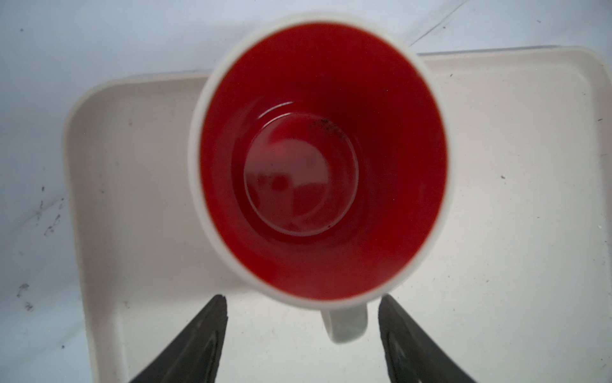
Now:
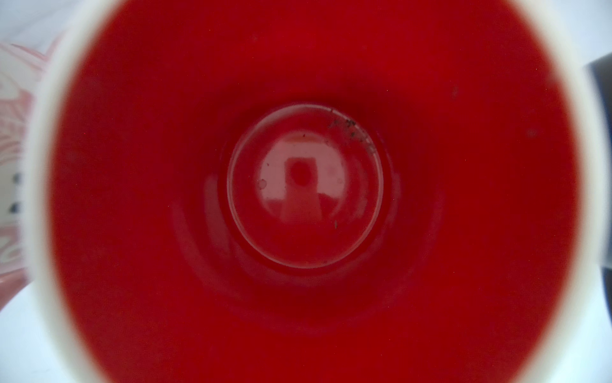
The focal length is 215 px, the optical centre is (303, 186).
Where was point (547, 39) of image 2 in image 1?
out of view
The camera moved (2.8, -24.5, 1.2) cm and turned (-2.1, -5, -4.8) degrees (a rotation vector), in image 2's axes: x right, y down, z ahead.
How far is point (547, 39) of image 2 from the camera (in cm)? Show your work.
Match in image 1: out of view, so can't triangulate
Depth by eye ≈ 5.2 cm
